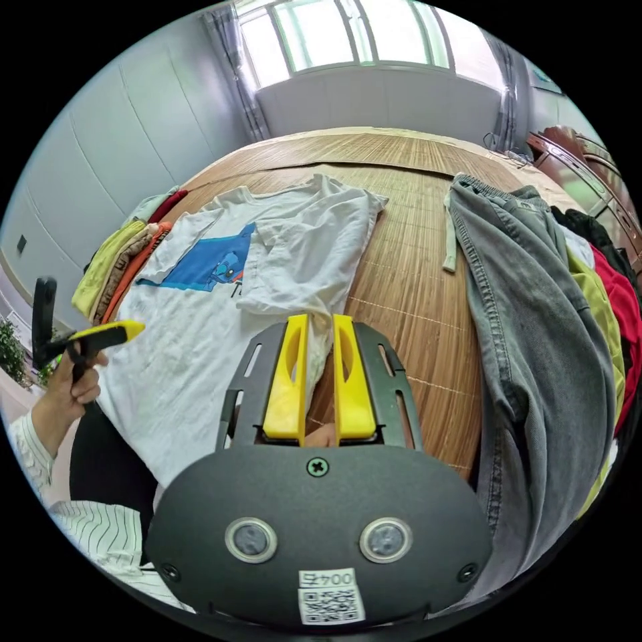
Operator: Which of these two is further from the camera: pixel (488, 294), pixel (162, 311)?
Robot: pixel (162, 311)
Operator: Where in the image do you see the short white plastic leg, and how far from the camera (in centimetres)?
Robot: Short white plastic leg not visible
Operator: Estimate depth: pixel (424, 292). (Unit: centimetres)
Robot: 21.1
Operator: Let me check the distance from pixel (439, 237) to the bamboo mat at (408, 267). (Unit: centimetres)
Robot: 9.9
